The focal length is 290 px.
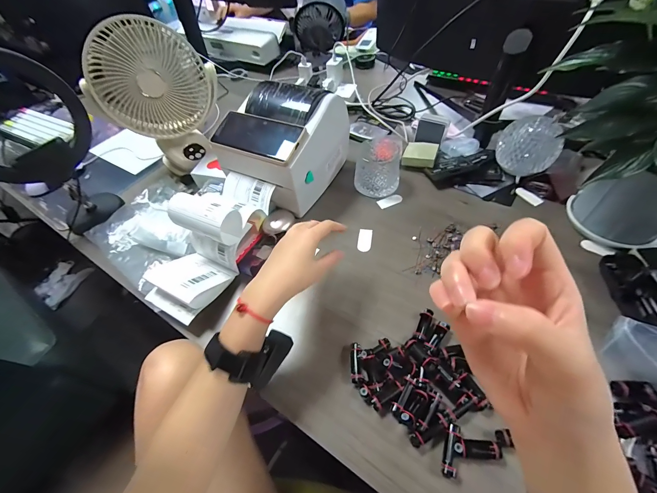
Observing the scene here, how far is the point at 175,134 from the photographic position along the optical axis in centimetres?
59.4

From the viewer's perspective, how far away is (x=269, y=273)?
1.116ft

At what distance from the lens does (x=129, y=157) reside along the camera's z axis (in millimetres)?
816

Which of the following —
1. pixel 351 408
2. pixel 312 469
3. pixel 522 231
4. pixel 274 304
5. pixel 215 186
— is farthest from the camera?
pixel 312 469

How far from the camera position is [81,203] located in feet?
1.954

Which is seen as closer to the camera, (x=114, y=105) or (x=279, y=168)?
(x=279, y=168)

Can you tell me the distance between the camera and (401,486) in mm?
320

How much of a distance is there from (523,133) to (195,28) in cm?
98.2

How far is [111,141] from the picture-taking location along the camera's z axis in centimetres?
81.0

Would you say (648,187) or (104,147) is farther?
(104,147)

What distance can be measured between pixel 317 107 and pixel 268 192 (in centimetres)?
16.6

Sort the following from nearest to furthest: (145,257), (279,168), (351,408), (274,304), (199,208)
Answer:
(274,304) → (351,408) → (199,208) → (279,168) → (145,257)

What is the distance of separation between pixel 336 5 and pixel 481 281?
3.376ft

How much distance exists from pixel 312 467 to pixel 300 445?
0.077 m

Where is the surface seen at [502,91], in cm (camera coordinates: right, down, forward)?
(33.4, -29.6, 56.5)

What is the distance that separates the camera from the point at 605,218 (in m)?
0.455

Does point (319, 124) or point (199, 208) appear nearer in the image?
point (199, 208)

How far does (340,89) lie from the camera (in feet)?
2.676

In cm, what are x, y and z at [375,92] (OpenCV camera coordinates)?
(12.5, -40.8, 78.0)

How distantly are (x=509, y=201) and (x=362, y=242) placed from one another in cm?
29.2

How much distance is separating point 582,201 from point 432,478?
47.9 cm

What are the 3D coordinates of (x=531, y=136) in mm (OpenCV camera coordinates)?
(357, -193, 519)

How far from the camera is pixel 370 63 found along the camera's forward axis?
3.110ft
